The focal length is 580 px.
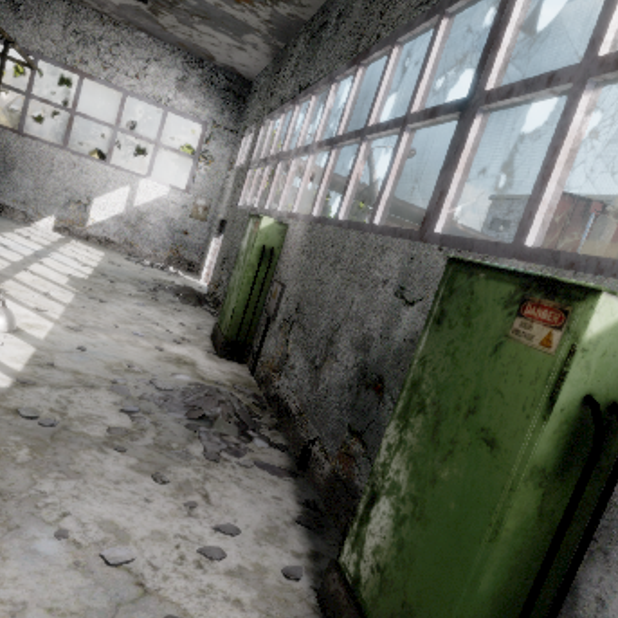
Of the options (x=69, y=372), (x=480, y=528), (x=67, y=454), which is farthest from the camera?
(x=69, y=372)

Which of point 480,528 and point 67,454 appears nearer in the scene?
point 480,528

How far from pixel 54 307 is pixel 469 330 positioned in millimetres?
8349

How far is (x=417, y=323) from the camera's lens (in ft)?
15.3

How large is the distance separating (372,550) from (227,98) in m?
19.6

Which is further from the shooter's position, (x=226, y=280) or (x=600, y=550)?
(x=226, y=280)

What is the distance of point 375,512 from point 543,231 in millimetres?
2099

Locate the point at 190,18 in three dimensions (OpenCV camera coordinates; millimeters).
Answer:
(-3097, -7638, 16579)

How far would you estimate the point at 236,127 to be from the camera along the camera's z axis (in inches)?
827

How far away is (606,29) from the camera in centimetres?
358

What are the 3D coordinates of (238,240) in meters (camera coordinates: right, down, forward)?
(-1.66, -1.58, 14.44)

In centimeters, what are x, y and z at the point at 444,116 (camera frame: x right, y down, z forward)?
(127, -175, 544)

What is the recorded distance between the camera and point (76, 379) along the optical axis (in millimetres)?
6713

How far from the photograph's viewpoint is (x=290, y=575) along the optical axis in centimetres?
396

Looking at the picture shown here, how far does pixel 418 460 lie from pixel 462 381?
54 cm

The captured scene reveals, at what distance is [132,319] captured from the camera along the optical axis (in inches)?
421

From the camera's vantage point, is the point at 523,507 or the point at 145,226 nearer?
the point at 523,507

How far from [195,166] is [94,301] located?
35.6ft

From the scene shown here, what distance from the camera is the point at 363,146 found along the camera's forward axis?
751cm

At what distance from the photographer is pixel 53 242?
17.4 metres

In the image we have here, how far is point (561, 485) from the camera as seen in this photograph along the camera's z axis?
2.42m

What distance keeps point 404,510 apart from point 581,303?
5.04 ft

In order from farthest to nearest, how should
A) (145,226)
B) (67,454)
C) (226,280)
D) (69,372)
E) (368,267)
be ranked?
(145,226)
(226,280)
(69,372)
(368,267)
(67,454)
